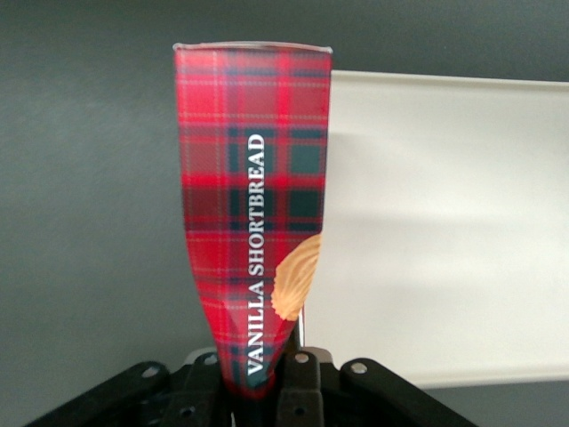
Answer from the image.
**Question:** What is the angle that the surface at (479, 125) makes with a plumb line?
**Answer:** About 90°

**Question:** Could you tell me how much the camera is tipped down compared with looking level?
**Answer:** About 81°

